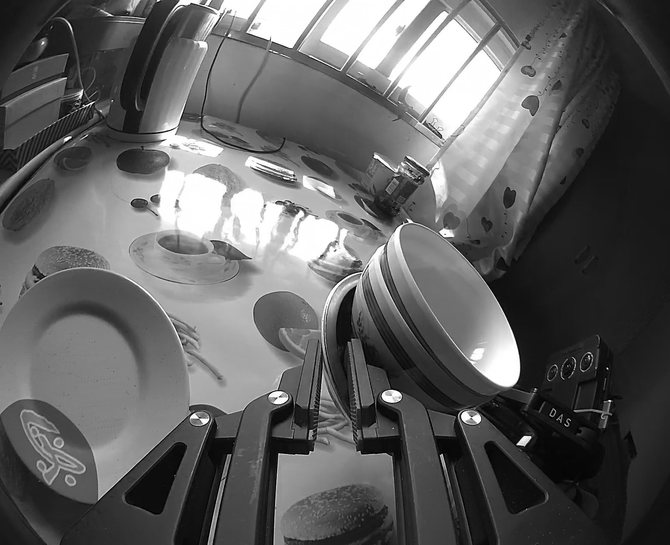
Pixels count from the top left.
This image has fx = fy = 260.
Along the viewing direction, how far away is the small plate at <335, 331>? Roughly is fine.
12 cm
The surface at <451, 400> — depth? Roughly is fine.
9 cm
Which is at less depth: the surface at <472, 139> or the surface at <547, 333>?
the surface at <472, 139>
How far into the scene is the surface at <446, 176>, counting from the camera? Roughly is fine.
63 cm
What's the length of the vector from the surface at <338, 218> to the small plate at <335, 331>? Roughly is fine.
32 cm
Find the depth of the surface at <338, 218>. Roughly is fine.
41 cm
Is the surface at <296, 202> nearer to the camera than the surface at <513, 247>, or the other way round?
the surface at <296, 202>
